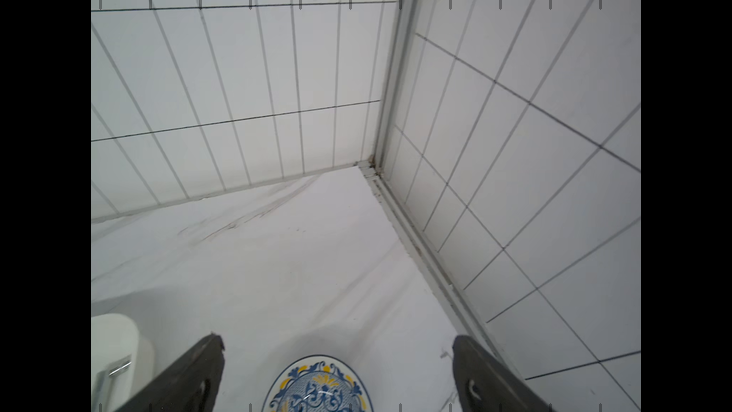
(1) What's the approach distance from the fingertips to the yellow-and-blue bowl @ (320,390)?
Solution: approximately 10.2 cm
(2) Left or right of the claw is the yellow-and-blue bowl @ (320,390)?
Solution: left
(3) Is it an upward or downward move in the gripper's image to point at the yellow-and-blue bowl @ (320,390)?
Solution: down
